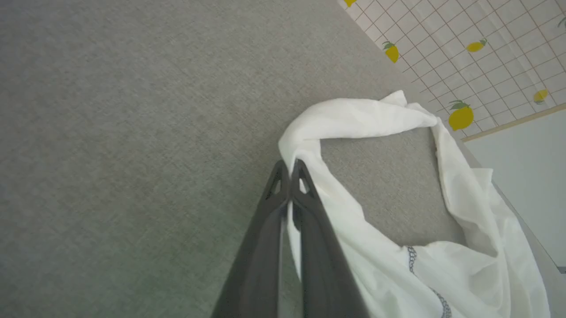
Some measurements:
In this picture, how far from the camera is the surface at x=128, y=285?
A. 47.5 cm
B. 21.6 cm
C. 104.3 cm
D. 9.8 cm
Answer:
D. 9.8 cm
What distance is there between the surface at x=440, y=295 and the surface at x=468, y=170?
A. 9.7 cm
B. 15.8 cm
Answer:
B. 15.8 cm
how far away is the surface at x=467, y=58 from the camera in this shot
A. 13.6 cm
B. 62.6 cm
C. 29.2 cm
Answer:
B. 62.6 cm
